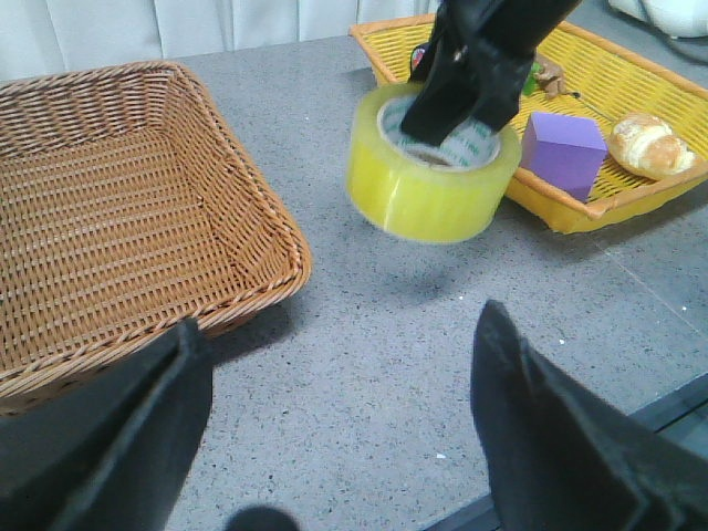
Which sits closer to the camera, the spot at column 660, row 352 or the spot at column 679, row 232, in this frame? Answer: spot at column 660, row 352
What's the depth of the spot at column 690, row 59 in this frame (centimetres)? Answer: 81.1
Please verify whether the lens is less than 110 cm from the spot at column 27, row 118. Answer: yes
